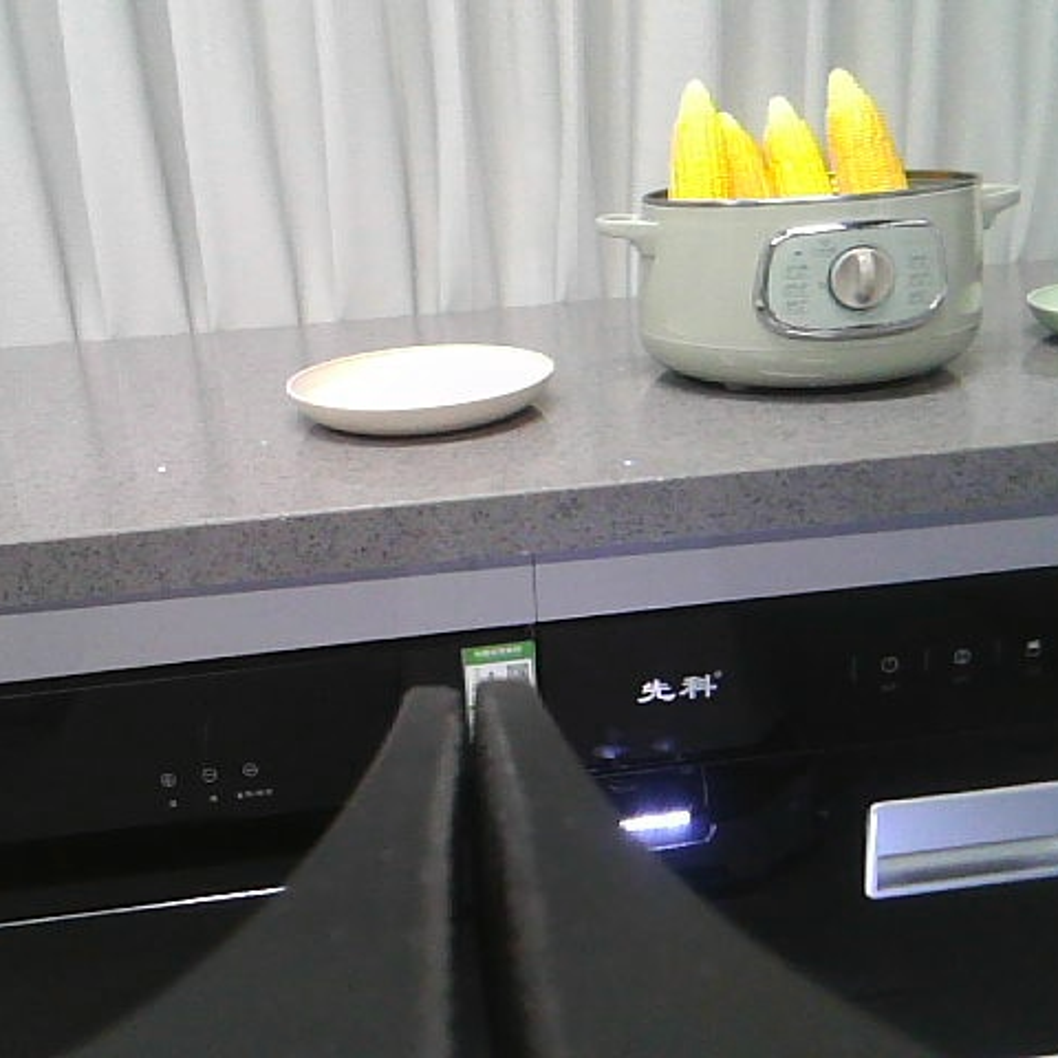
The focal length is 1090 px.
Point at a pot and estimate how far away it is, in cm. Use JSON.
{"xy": [825, 287], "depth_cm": 70.3}
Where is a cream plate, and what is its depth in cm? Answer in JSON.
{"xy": [424, 380], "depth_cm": 85.9}
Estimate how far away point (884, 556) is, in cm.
65.9
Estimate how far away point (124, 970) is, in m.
0.686
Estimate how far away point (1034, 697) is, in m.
0.703
